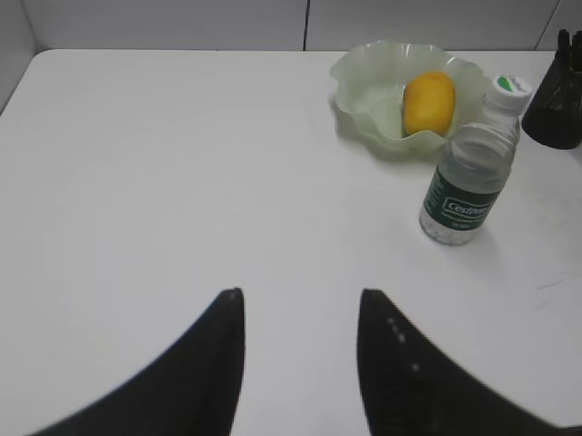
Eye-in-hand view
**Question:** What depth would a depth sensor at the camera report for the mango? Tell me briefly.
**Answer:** The range from the camera to the mango is 542 millimeters.

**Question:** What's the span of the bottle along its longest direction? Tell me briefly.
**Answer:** End to end, the bottle spans about 167 millimeters.

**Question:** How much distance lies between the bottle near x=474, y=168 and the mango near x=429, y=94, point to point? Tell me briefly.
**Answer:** Straight-line distance, the bottle near x=474, y=168 to the mango near x=429, y=94: 192 millimeters.

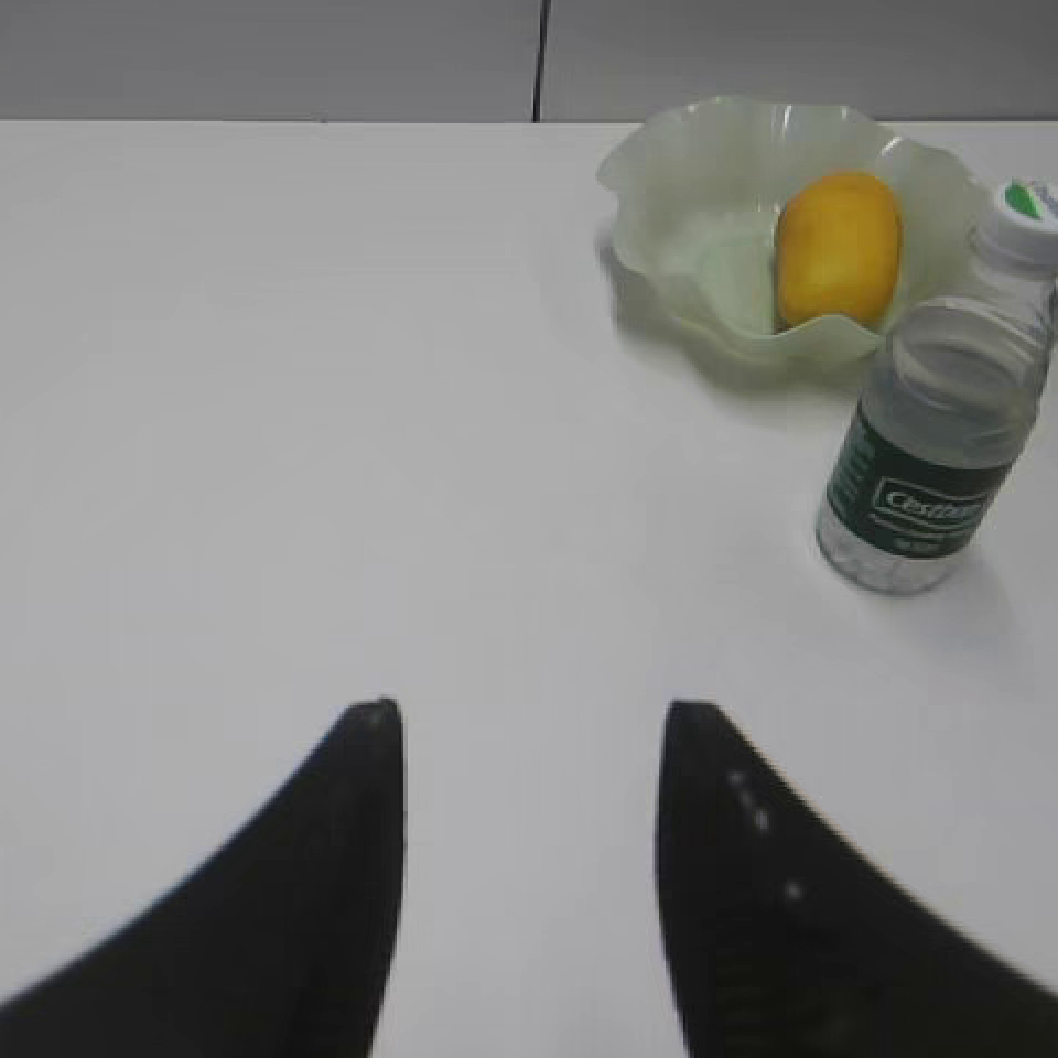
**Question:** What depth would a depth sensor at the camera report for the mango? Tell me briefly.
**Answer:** The range from the camera to the mango is 541 millimeters.

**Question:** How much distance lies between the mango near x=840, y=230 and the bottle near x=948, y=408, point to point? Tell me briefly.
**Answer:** Straight-line distance, the mango near x=840, y=230 to the bottle near x=948, y=408: 191 millimeters.

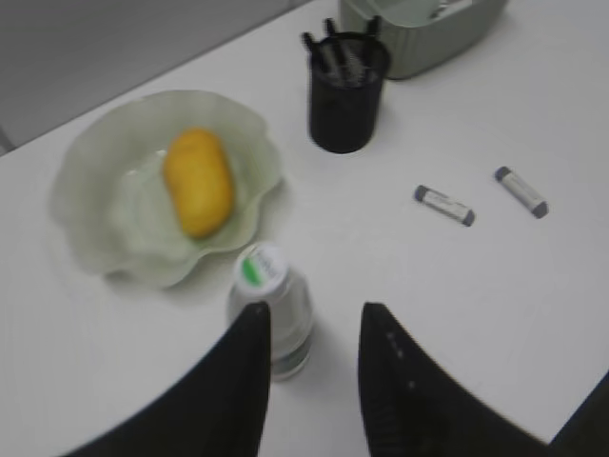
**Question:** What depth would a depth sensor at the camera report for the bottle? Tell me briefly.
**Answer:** The range from the camera to the bottle is 261 millimeters.

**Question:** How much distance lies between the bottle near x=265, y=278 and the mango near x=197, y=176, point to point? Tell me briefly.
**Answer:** Straight-line distance, the bottle near x=265, y=278 to the mango near x=197, y=176: 207 millimeters.

